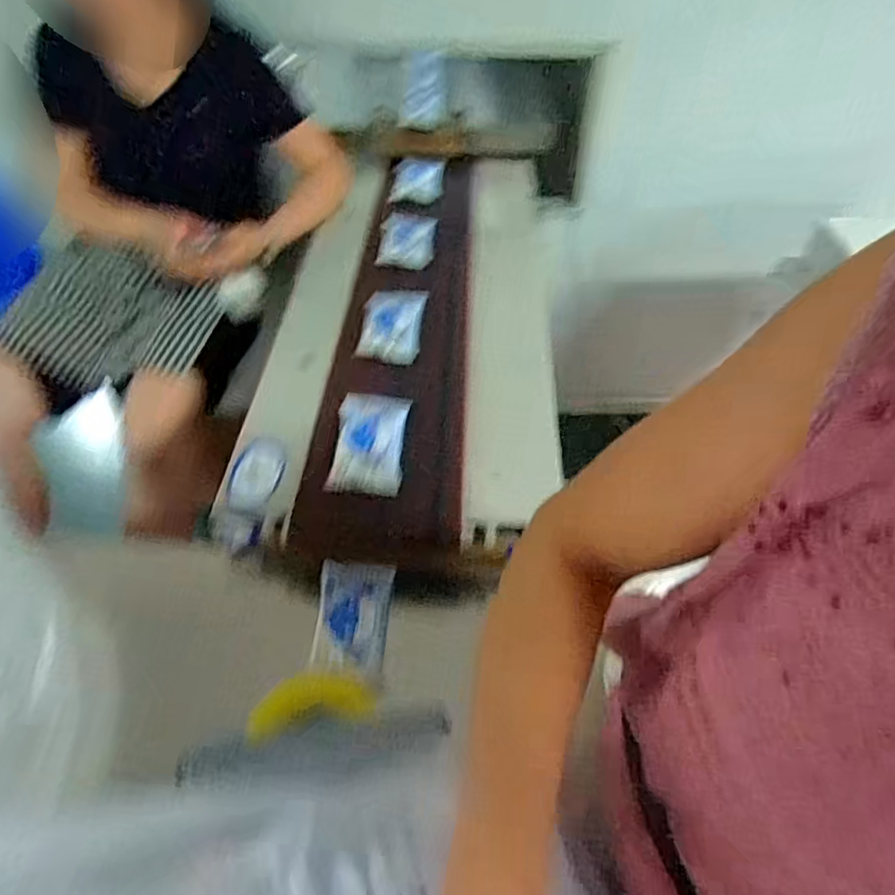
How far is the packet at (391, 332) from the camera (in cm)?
92.1
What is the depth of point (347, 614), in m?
0.684
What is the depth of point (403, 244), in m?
1.061
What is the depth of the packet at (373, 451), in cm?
76.5
